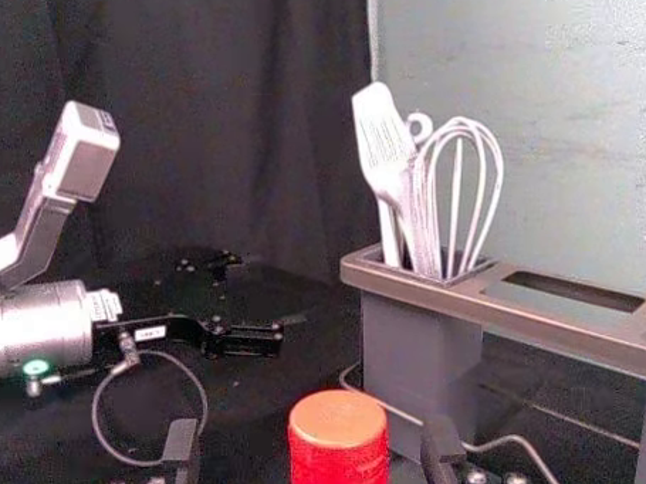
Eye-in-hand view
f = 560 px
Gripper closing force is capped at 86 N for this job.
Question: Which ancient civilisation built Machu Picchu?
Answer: The Inca

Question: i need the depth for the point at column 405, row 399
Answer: Approximately 33.4cm.

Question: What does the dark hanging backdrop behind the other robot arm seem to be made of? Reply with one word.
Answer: Fabric

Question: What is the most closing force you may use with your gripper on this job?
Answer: The closing force is capped at 86 N.

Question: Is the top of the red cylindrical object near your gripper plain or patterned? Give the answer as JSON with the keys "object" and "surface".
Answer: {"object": "red cylindrical object", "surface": "plain"}

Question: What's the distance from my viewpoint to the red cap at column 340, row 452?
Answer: Approximately 15.6cm.

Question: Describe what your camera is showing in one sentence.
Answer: A red cylindrical object sits between your gripper's fingers, with a grey holder of white kitchen utensils to the right and another robot arm with a black gripper to the left, in front of a dark curtain.

